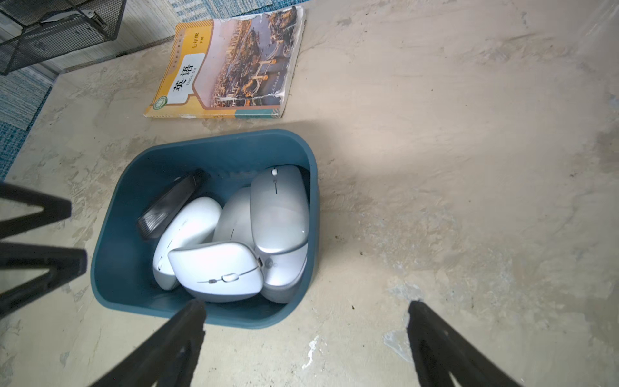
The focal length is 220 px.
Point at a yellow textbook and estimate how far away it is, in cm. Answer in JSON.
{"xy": [233, 58], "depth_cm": 35.8}
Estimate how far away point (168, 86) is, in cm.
38.8
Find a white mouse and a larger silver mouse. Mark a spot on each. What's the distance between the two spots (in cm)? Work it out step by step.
White mouse: at (190, 229), depth ≈ 25.6 cm
Larger silver mouse: at (278, 199), depth ≈ 21.1 cm
Offset in the image plane ≈ 11.5 cm
Depth offset = 25.6 − 21.1 = 4.5 cm
Total distance = √(offset in the image plane² + depth offset²) = √(11.5² + 4.5²) = 12.3 cm
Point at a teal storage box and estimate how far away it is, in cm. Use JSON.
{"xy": [233, 156], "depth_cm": 26.3}
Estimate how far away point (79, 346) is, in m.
0.284
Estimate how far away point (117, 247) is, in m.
0.253
